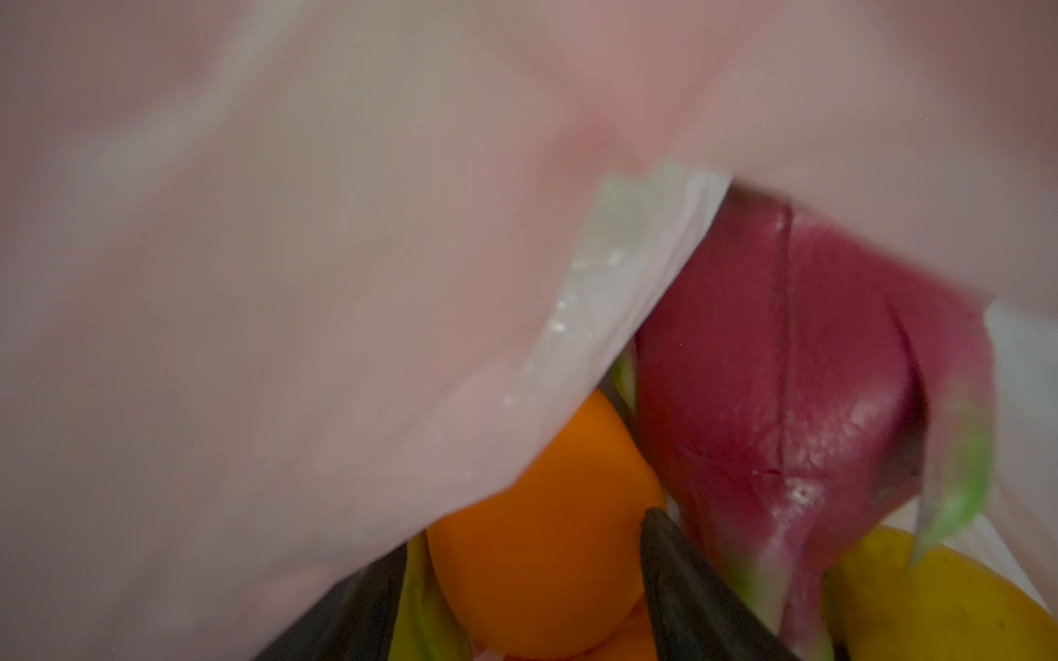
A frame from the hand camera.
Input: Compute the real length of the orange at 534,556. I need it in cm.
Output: approx. 6.3 centimeters
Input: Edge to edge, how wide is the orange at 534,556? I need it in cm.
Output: approx. 4.4 centimeters
